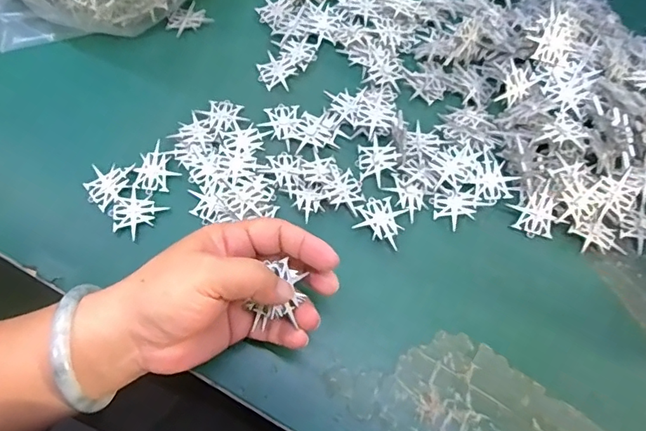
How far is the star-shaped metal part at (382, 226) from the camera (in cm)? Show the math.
Opposite edges: (359, 207), (402, 229)
True size ≈ 3.4 cm
Apparent size = √((402 - 359)² + (229 - 207)²) = 48 px
Focal length ≈ 490 px
Depth = focal length · true size / apparent size = 490 · 3.4 / 48 = 34.7 cm
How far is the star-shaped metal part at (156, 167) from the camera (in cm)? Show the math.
Opposite edges: (170, 152), (143, 191)
True size ≈ 3.5 cm
Apparent size = √((170 - 143)² + (191 - 152)²) = 47 px
Depth = focal length · true size / apparent size = 490 · 3.5 / 47 = 36.5 cm
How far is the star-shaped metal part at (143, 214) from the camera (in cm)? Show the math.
Opposite edges: (113, 232), (150, 197)
True size ≈ 3.6 cm
Apparent size = √((150 - 113)² + (232 - 197)²) = 51 px
Depth = focal length · true size / apparent size = 490 · 3.6 / 51 = 34.6 cm
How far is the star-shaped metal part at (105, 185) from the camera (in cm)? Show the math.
Opposite edges: (83, 185), (127, 185)
True size ≈ 3.3 cm
Apparent size = 127 - 83 = 44 px
Depth = focal length · true size / apparent size = 490 · 3.3 / 44 = 36.8 cm
